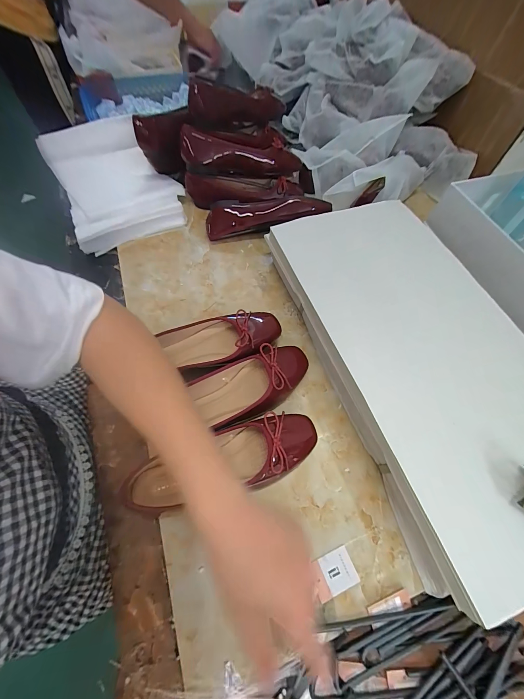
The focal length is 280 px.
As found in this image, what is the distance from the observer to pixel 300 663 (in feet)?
0.94

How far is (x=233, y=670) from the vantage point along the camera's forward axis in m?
0.28

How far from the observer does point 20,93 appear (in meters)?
0.98

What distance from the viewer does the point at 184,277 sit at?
52.0 cm

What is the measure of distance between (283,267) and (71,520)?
1.491 feet

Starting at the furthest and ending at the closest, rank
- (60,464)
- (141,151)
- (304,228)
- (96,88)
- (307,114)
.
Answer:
(307,114) → (96,88) → (141,151) → (304,228) → (60,464)

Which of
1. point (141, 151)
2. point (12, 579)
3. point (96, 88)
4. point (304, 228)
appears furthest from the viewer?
point (96, 88)

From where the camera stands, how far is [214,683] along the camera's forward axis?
0.28 m

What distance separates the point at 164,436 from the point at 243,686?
0.883 feet

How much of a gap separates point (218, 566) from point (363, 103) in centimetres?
93.8

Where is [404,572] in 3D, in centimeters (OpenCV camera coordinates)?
(16.6, 26.1, 32.6)

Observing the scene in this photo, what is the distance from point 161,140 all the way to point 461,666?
2.897ft

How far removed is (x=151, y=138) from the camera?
544 millimetres

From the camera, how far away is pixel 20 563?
0.708 ft

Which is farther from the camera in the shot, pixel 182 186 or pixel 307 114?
pixel 307 114

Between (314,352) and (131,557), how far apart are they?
0.36 meters

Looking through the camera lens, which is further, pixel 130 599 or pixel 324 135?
pixel 324 135

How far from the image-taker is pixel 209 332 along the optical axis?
1.467 feet

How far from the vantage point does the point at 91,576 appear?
1.187 feet

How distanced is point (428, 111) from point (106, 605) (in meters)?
1.13

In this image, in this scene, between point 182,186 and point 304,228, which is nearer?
point 304,228

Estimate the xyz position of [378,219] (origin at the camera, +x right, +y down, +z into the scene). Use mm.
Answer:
(208, -233, 499)

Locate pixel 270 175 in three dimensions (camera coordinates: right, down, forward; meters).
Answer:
(0.017, -0.370, 0.593)
